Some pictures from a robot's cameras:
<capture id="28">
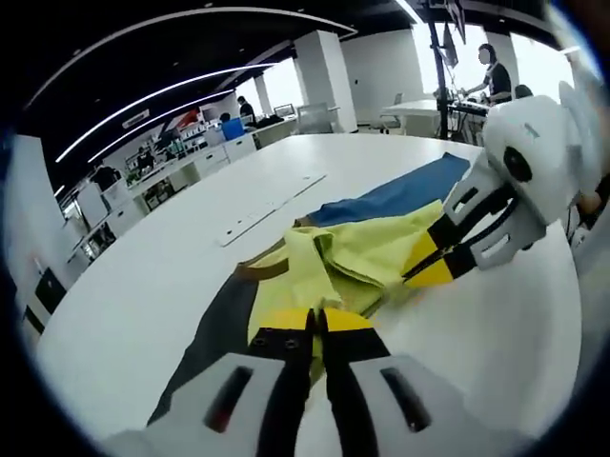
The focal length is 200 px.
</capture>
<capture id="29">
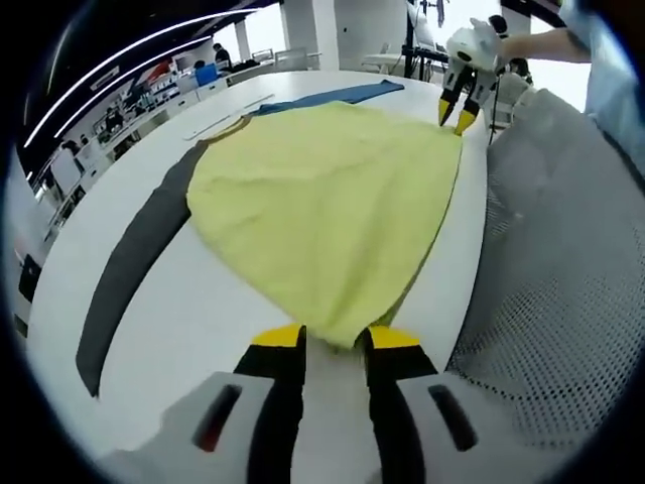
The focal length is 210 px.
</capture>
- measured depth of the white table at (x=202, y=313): 13.6 cm
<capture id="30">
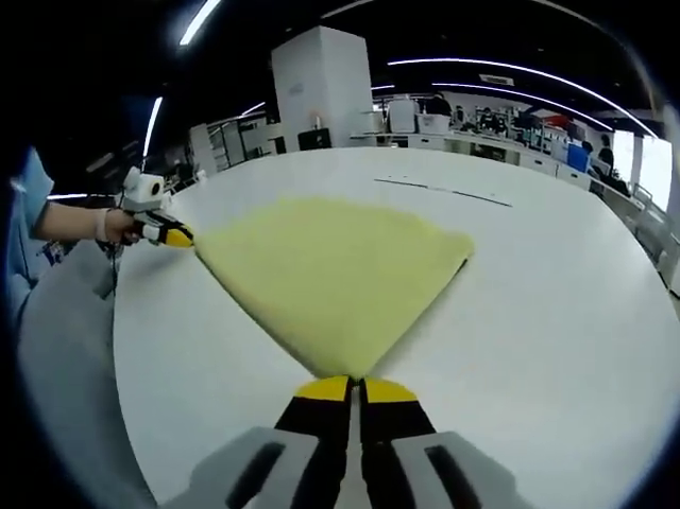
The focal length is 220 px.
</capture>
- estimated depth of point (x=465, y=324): 14.8 cm
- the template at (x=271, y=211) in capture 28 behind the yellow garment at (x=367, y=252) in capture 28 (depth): 16.1 cm
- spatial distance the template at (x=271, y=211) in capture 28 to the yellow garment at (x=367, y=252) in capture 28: 22.4 cm
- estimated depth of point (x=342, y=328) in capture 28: 8.5 cm
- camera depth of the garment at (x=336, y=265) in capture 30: 20.7 cm
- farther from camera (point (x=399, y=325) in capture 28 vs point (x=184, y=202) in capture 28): point (x=184, y=202) in capture 28
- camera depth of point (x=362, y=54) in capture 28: 347.9 cm
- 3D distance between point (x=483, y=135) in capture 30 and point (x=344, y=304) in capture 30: 485.2 cm
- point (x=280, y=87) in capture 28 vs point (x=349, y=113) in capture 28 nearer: point (x=349, y=113) in capture 28
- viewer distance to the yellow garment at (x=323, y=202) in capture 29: 19.7 cm
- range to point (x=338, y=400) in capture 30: 8.3 cm
